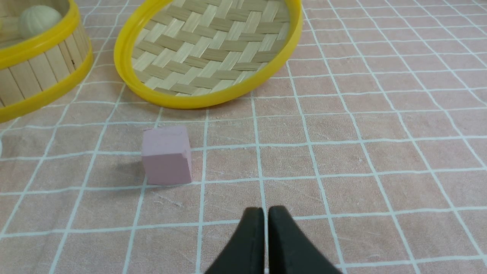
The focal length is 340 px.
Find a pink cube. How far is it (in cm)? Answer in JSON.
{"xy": [166, 150], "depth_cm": 26.4}
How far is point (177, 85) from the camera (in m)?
0.384
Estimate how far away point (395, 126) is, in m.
0.337
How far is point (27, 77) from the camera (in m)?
0.343
